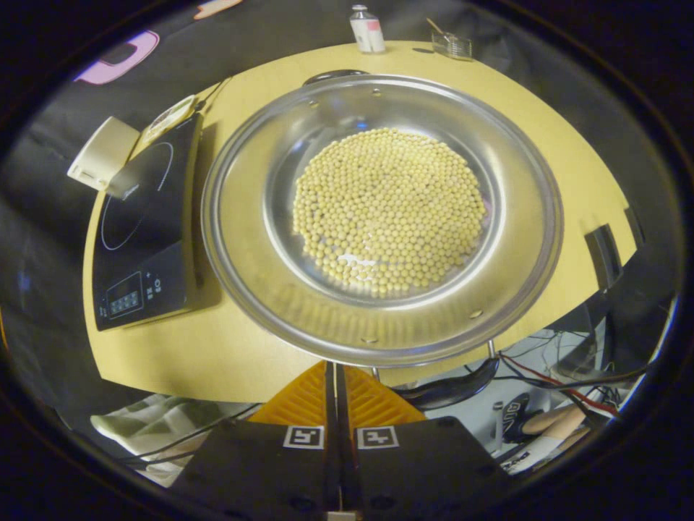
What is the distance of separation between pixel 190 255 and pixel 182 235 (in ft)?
0.079

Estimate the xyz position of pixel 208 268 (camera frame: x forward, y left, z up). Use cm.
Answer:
(22.6, 15.4, -0.9)

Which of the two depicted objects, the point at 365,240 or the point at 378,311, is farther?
the point at 365,240

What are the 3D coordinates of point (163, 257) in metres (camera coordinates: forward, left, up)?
(0.182, 0.187, 0.005)

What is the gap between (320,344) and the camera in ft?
0.432

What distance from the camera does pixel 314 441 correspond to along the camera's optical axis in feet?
0.176

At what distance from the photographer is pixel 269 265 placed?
0.183 meters

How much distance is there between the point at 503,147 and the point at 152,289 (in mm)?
373

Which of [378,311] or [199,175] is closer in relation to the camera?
[378,311]

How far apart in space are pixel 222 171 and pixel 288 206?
7.4 centimetres

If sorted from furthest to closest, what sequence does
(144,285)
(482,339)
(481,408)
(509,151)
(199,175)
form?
1. (481,408)
2. (199,175)
3. (144,285)
4. (509,151)
5. (482,339)

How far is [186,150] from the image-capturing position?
222mm

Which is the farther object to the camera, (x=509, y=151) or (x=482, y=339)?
(x=509, y=151)

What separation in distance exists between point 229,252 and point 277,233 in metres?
0.054

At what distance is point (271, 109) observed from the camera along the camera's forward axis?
171mm

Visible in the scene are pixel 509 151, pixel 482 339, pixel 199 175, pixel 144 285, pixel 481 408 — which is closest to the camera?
pixel 482 339

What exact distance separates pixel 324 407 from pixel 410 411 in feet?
0.129

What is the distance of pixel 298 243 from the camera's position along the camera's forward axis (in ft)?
0.665

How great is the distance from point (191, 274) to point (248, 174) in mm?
120

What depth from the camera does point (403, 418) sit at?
0.075m

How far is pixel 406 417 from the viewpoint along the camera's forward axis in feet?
0.248

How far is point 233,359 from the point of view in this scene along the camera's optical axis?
0.199 m

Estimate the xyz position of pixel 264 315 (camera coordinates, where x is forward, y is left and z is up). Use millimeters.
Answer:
(143, 55, -41)
